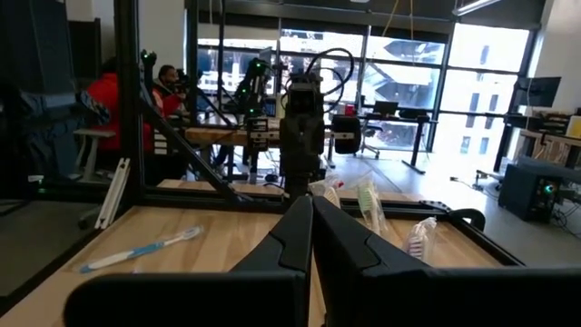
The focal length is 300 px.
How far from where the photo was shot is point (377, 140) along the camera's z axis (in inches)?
170.16

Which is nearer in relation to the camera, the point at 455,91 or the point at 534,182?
the point at 534,182

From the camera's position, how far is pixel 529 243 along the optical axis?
7.462ft

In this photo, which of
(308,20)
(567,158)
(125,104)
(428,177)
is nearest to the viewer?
(125,104)

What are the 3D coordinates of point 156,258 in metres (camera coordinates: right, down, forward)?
(-0.208, 0.154, 0.461)

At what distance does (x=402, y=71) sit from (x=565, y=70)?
2060 mm

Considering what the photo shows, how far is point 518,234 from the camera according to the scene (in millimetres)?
2413

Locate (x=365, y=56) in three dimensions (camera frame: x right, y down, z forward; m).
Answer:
(1.124, -1.524, 4.345)

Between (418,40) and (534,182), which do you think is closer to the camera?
(534,182)

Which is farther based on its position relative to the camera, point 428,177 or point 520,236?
point 428,177

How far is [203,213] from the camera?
0.64m

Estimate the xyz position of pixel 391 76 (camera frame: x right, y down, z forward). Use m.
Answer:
(1.551, -1.262, 4.455)

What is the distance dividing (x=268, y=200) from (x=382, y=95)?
423.7cm

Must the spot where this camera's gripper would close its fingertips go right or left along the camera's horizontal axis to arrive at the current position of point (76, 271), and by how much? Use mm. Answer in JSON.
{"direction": "left", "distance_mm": 313}

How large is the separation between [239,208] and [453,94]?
473.1 cm

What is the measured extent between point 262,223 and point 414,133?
417.0 cm

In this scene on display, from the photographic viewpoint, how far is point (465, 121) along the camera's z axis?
4.46 meters

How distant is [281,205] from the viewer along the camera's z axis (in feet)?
2.18

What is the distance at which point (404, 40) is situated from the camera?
431.4 cm

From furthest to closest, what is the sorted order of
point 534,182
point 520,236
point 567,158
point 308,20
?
point 308,20, point 567,158, point 534,182, point 520,236

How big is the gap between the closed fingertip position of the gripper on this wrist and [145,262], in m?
0.43

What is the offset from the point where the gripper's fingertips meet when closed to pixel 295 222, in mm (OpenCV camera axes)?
(-9, -1, -28)

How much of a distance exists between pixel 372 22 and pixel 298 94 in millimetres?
4312

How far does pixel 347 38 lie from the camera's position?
4261 mm

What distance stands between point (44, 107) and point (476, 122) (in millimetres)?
5115

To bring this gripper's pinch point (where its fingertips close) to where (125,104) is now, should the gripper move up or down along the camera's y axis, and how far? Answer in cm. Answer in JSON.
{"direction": "up", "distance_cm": 12.9}

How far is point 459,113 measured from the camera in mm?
4413
